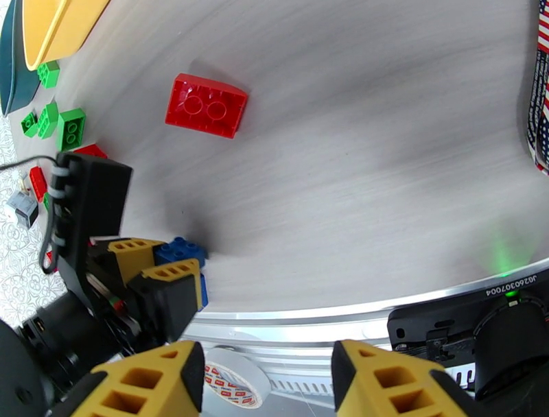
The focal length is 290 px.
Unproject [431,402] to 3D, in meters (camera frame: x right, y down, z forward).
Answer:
(0.038, 0.046, 0.048)

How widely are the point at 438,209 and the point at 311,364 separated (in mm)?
189

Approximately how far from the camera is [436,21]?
4.24 inches

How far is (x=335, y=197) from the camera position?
0.178 m

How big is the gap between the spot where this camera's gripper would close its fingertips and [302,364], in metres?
0.197

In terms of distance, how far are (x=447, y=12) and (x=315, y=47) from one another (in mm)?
84

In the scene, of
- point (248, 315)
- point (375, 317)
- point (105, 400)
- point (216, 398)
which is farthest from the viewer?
point (216, 398)

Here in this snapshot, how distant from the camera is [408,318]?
18.0cm

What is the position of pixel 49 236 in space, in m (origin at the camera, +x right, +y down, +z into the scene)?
(-0.134, 0.015, 0.133)

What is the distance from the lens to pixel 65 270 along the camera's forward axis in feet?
0.468

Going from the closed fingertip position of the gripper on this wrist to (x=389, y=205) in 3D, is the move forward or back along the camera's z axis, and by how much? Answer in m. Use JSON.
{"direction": "forward", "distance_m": 0.074}

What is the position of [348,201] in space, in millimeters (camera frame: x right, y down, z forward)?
(48, -6, 175)

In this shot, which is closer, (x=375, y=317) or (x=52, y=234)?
(x=52, y=234)

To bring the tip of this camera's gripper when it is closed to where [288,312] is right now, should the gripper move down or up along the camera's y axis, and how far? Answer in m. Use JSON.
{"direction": "down", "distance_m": 0.037}

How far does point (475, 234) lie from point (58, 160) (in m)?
0.250

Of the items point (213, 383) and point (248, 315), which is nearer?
point (248, 315)

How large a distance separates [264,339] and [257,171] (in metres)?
0.168

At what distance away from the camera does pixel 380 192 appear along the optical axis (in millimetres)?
164

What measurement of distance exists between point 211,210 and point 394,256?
14.3cm

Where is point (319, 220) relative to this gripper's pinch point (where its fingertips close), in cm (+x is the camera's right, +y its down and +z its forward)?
(2.9, -4.3, 10.0)

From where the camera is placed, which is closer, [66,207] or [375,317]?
[66,207]

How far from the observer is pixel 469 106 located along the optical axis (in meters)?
0.119

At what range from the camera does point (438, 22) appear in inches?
4.23

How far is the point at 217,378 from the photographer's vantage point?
1.055 feet

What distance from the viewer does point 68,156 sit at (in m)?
0.129

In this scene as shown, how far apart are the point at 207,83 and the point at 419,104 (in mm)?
127

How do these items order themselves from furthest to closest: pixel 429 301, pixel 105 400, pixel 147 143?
pixel 147 143 > pixel 429 301 > pixel 105 400
